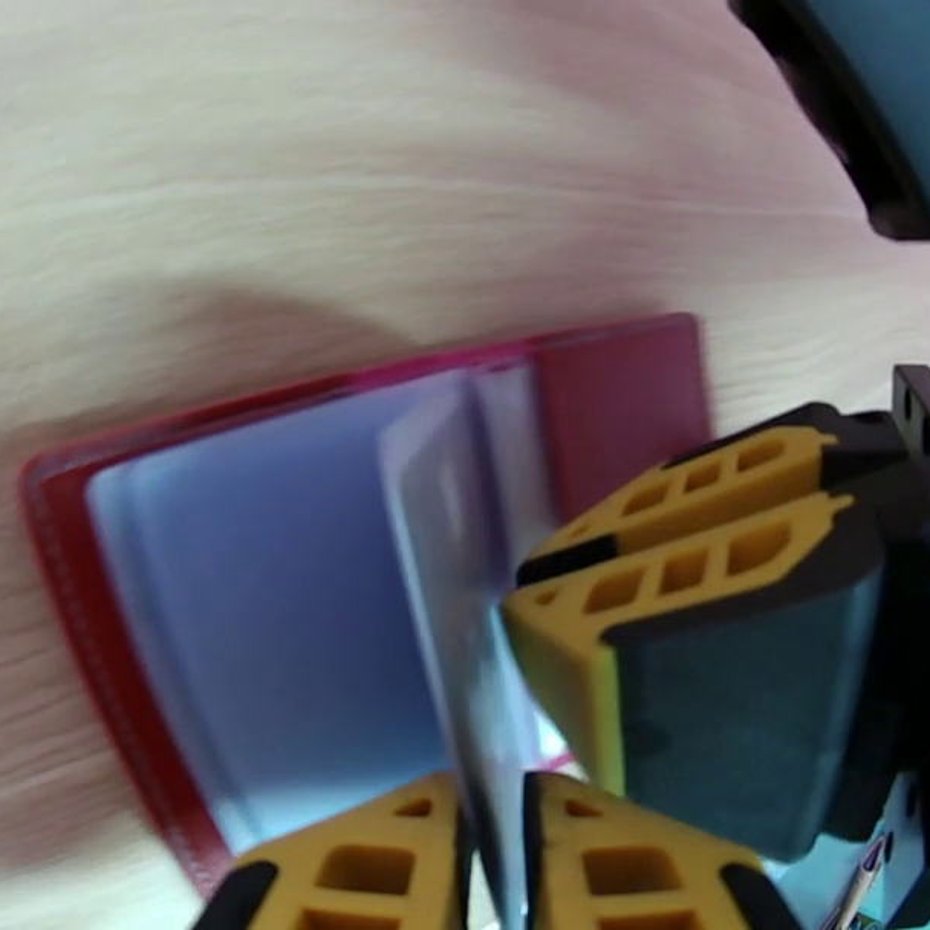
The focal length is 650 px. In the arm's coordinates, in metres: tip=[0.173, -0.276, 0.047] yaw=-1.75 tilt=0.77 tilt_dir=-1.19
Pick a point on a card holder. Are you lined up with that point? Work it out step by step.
Card holder: pixel (221, 554)
Going straight down, the gripper lands at: (387, 721)
Error right in the picture ≈ -0.029 m
Error up in the picture ≈ 0.036 m
Picture right, in the arm's axes = (cos(yaw), sin(yaw)) = (cos(-1.75), sin(-1.75)) = (-0.178, -0.984)
Picture up, in the arm's axes = (-sin(yaw), cos(yaw)) = (0.984, -0.178)
Move = error right · picture right + error up · picture up = -0.029 · (-0.178, -0.984) + 0.036 · (0.984, -0.178) = (0.041, 0.022) m
New position = tip + move = (0.173, -0.276) + (0.041, 0.022) = (0.214, -0.254) m
Length of the move = √(0.041² + 0.022²) = 0.047 m
Lined up (within 0.02 m)? 0.047 ≥ 0.02, so no
